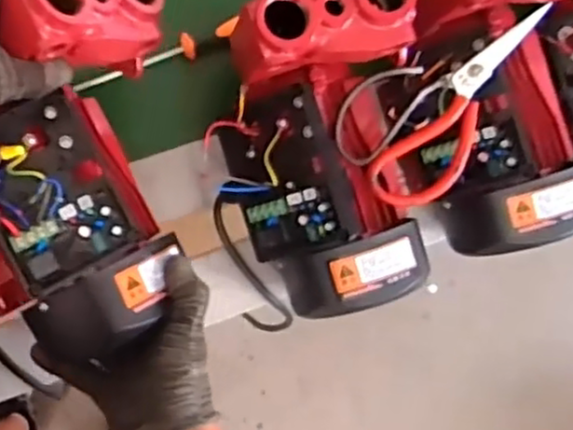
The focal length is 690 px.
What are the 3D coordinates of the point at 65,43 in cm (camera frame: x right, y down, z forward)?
(-13.9, -10.8, 41.9)

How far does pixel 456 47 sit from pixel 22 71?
0.334 metres

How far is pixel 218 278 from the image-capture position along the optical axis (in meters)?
0.636

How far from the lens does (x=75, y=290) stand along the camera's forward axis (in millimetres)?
483

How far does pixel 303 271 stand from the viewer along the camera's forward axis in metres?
0.557

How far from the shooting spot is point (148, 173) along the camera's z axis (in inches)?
25.34

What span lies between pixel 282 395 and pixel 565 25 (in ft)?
3.036

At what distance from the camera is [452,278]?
143.6cm

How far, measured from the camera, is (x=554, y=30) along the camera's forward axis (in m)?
0.629

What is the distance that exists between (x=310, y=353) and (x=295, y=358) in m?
0.030

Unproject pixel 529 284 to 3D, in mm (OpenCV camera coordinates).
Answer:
(608, 173, 1851)

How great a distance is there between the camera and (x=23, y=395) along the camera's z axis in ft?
3.832

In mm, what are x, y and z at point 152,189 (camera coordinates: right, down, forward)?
(-128, -24, 645)

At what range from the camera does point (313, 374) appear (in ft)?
4.466

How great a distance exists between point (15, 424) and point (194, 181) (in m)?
0.758

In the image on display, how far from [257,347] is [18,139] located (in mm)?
947

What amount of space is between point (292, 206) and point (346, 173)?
5.0 cm

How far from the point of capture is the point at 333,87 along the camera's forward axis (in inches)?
21.91
